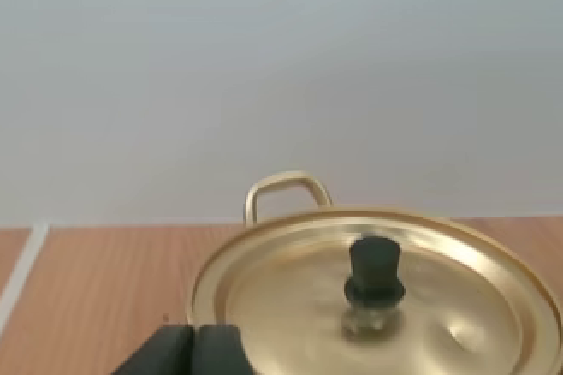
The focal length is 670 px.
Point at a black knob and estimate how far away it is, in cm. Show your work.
Position in the image: (373, 285)
Edge pixels: (374, 237), (374, 307)
Span in the image = 307 − 237 = 70 px
True span ≈ 3.1 cm
Distance from the camera = focal length × true span / span in the image = 670 × 3.1 / 70 = 29.7 cm
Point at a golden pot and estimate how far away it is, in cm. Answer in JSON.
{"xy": [404, 339], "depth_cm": 28.2}
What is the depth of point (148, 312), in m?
0.422
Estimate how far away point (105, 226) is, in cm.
51.6
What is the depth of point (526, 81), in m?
0.478
